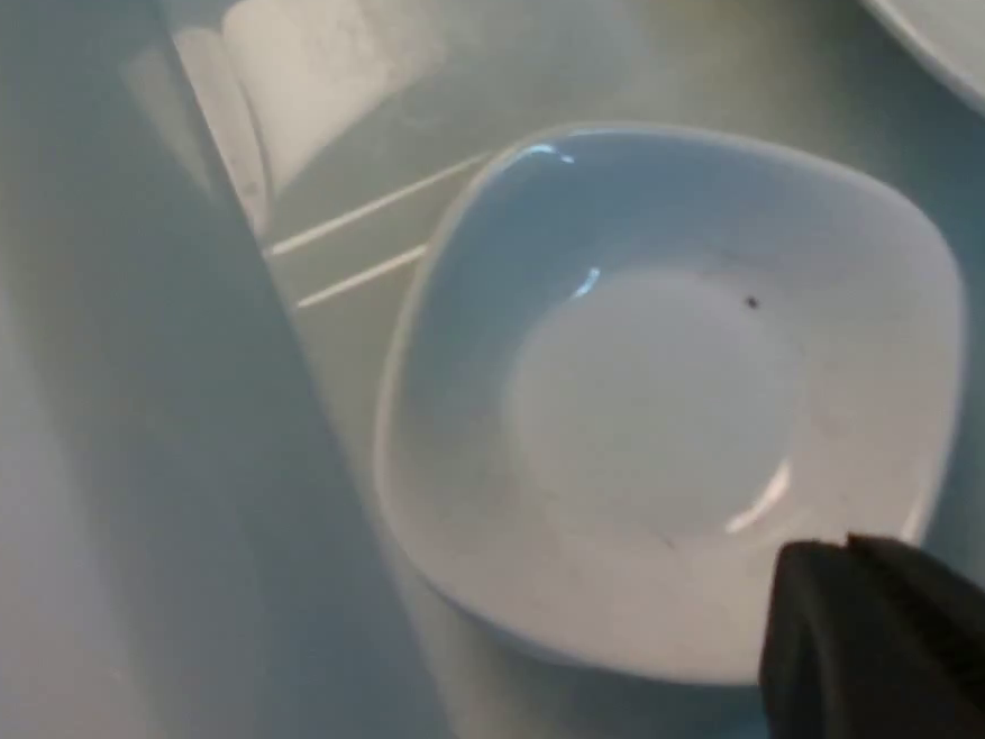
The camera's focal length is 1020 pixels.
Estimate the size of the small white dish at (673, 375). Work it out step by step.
Actual size: about 12.9 cm
Edges: (393, 343), (944, 463)
Size in the image = sqrt((944 - 393)^2 + (463 - 343)^2) = 564 px
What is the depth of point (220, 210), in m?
0.298
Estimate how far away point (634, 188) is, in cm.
25.5
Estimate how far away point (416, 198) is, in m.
0.304
